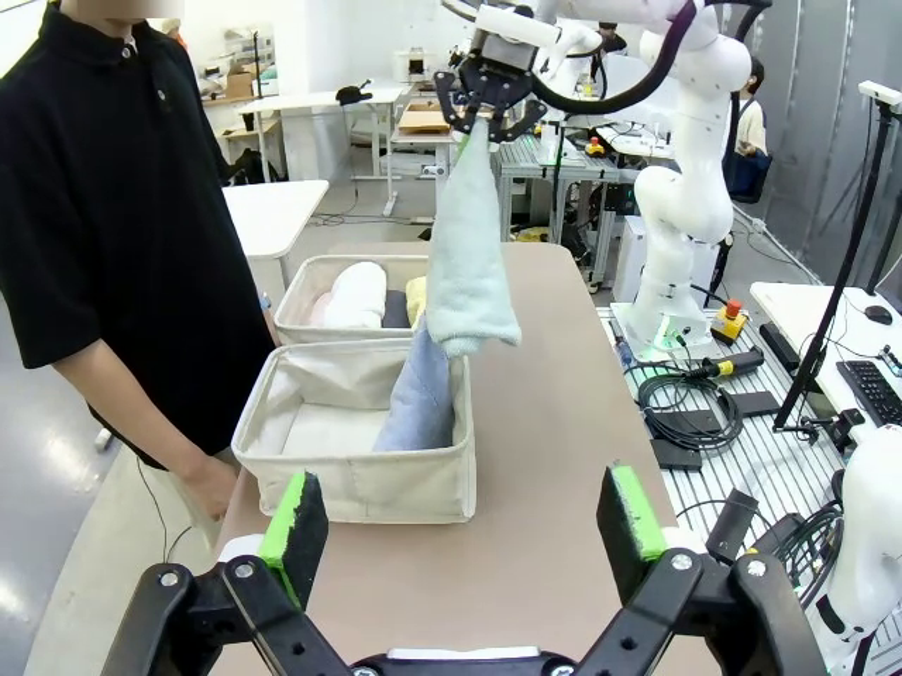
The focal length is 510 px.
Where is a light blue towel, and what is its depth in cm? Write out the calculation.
Pixel: (420, 416)
Edges: (396, 385), (451, 403)
Span in the image = √((451 - 396)² + (403 - 385)²) = 58 px
Real span ≈ 7.3 cm
Depth = focal length · real span / span in the image = 510 · 7.3 / 58 = 64.2 cm
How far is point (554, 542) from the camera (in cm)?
58.8
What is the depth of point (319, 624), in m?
0.497
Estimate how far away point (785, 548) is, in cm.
65.2
